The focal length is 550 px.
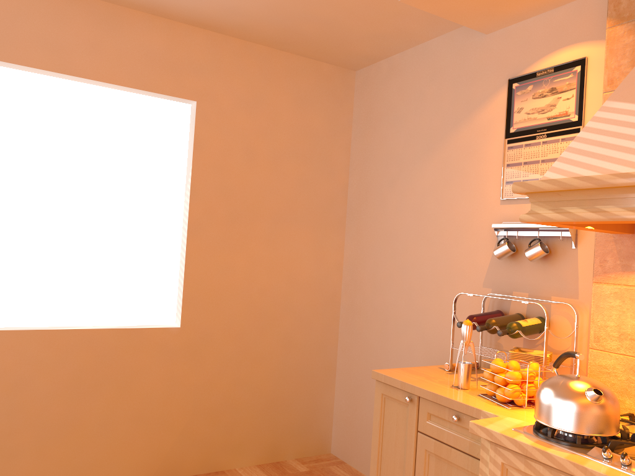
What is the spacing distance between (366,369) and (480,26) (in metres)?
2.14

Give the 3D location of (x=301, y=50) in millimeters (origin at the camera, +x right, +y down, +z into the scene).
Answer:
(-107, -1220, 3575)

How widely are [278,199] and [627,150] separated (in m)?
2.32

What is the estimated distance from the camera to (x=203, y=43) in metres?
3.32

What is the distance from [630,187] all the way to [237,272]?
7.88ft

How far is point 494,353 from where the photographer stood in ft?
8.87

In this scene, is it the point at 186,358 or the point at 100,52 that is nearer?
the point at 100,52

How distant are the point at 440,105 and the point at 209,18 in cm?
142

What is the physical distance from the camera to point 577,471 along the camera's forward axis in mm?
1493

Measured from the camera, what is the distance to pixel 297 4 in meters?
2.91

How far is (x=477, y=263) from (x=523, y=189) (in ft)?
3.61

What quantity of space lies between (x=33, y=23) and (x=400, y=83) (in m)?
2.10

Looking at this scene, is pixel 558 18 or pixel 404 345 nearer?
pixel 558 18

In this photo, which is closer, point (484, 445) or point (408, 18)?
point (484, 445)

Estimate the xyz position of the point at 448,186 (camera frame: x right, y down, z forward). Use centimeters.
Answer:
(73, -28, 305)

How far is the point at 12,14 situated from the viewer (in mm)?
2799

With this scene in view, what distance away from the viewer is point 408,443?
2.31 metres

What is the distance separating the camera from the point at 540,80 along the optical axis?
8.48 feet

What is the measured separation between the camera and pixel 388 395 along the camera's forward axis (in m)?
2.44

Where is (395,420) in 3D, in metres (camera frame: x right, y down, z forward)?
(0.34, 0.80, 2.41)

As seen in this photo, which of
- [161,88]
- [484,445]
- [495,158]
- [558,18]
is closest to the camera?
[484,445]

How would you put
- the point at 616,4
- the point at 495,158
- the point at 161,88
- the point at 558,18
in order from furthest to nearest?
the point at 161,88 > the point at 495,158 > the point at 558,18 > the point at 616,4

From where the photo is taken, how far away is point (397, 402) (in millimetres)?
2407
